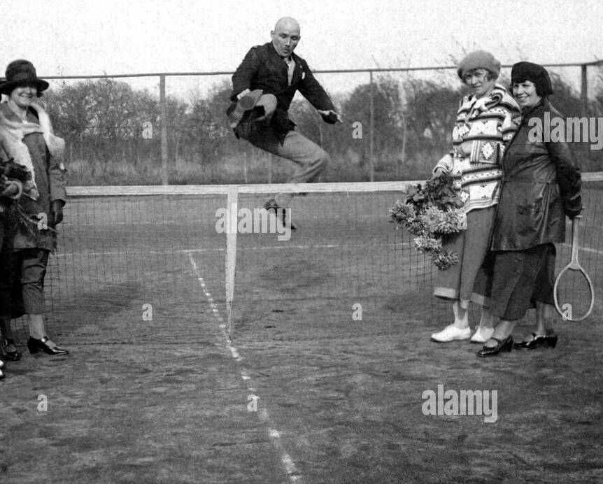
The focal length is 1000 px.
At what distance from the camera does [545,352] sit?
302 inches

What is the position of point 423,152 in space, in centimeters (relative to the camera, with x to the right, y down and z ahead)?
(263, -192, 2180)

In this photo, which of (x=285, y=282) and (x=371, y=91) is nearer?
(x=285, y=282)

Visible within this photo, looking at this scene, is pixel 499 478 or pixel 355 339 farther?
pixel 355 339

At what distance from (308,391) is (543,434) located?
1.60 metres

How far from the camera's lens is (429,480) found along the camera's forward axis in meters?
4.83

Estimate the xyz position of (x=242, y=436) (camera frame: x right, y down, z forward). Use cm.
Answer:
(-33, 107, 552)

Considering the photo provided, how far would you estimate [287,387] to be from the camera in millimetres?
6632

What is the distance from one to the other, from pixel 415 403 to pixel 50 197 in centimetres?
319

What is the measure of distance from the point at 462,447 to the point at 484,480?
55 cm

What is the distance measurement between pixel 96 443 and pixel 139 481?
70 centimetres

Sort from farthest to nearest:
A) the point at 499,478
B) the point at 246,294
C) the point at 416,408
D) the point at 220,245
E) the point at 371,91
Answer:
the point at 371,91, the point at 220,245, the point at 246,294, the point at 416,408, the point at 499,478

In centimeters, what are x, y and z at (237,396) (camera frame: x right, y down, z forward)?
(-41, 99, 640)

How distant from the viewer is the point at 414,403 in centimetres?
623

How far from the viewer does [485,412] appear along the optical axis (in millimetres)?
6059

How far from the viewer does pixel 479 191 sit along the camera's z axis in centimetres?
777

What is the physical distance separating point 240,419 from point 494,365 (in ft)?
7.39

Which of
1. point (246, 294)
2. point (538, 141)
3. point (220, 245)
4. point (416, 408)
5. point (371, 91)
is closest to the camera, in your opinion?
point (416, 408)

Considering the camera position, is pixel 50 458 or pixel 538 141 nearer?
pixel 50 458

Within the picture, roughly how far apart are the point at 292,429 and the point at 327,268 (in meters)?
6.69

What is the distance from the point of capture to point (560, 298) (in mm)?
9884

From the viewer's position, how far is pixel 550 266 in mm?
7811

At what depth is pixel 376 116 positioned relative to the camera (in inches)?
841
